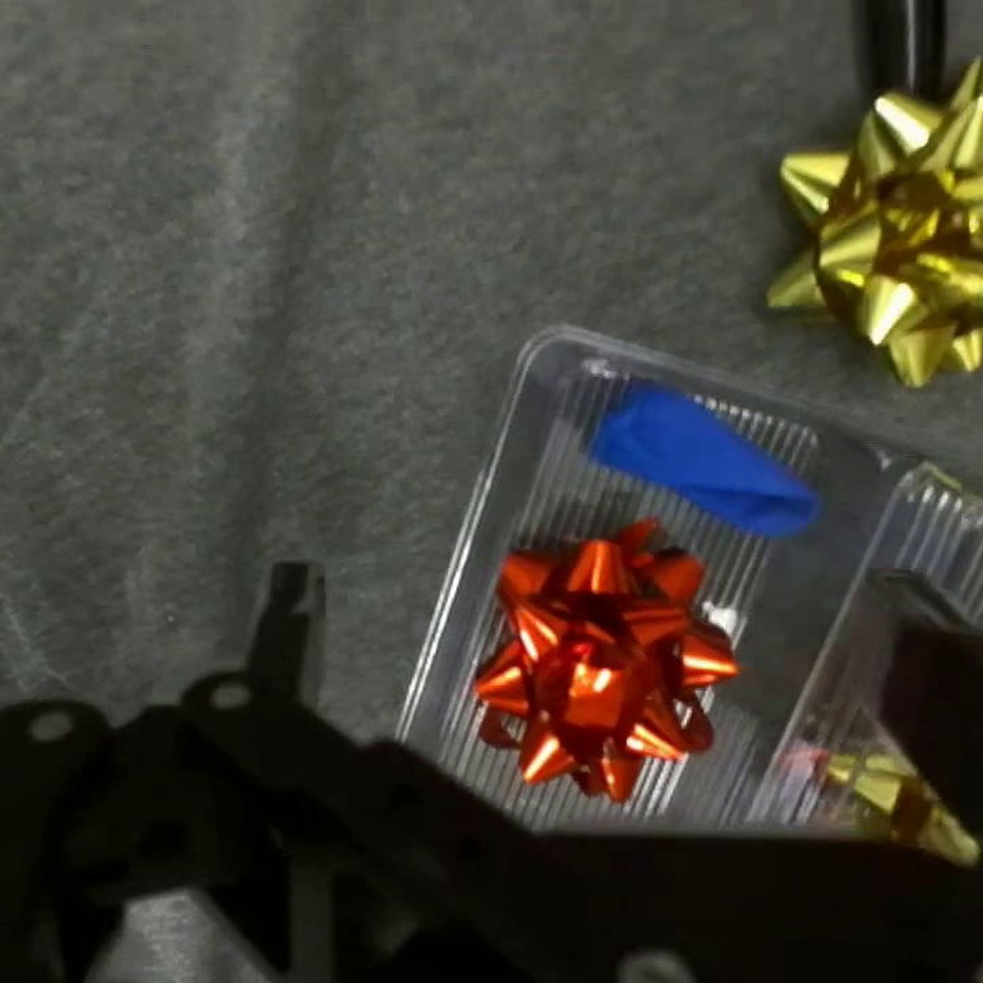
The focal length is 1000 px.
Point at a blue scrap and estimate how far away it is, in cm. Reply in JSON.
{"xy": [701, 459], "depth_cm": 23.9}
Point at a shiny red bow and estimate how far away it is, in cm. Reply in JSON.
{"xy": [602, 671], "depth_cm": 23.4}
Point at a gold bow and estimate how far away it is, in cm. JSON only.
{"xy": [941, 227], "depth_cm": 22.1}
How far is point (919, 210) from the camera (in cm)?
22.1
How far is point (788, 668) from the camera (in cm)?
26.7
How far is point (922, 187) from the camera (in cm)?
22.0
